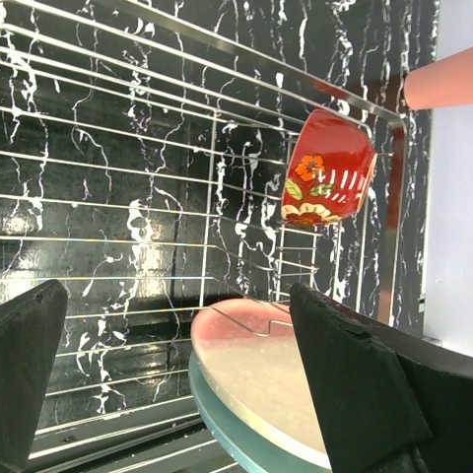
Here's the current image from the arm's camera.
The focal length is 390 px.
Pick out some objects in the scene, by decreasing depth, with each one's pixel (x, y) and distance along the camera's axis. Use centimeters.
- red floral mug: [332, 164], 33.4 cm
- teal plate: [255, 454], 25.1 cm

